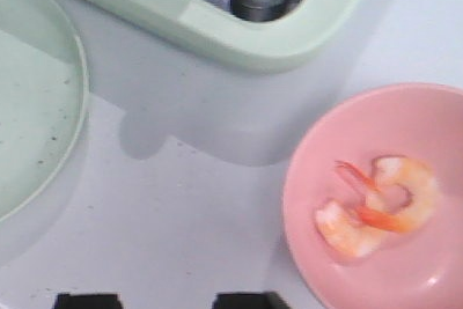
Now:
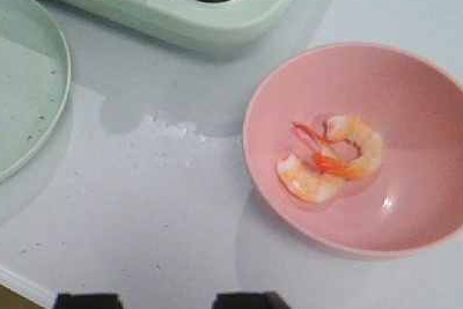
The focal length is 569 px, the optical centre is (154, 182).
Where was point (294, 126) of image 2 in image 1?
[338, 165]
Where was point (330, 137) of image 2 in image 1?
[378, 181]
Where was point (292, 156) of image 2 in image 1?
[333, 205]
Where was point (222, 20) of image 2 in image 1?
[267, 46]
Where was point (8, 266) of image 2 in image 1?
out of view
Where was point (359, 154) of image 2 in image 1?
[409, 200]
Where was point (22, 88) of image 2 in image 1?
[32, 100]
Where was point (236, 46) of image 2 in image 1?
[279, 71]
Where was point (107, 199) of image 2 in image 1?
[125, 238]
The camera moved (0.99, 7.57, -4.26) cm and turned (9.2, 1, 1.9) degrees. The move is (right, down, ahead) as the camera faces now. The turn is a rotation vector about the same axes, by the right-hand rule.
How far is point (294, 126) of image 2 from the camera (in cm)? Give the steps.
Same point in image 1: (338, 165)
Lens distortion: small
Corrected for the turn = (338, 165) rotated by (-9.2, -1, -1.9) degrees = (329, 251)
Disparity in y = 251 - 126 = 125 px
Pixels from centre = 251 - 182 = 69 px
Depth = (focal length * move down - pixels from centre * move ahead) / disparity = (569 * 7.57 - 69 * (-4.26)) / 125 = (4307.33 - (-293.94)) / 125 = 4601.27 / 125 = 36.8 cm
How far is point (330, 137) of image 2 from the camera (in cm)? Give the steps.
Same point in image 1: (378, 181)
Lens distortion: small
Corrected for the turn = (378, 181) rotated by (-9.2, -1, -1.9) degrees = (370, 265)
Disparity in y = 265 - 137 = 128 px
Pixels from centre = 265 - 182 = 83 px
Depth = (focal length * move down - pixels from centre * move ahead) / disparity = (569 * 7.57 - 83 * (-4.26)) / 128 = (4307.33 - (-353.58)) / 128 = 4660.91 / 128 = 36.4 cm
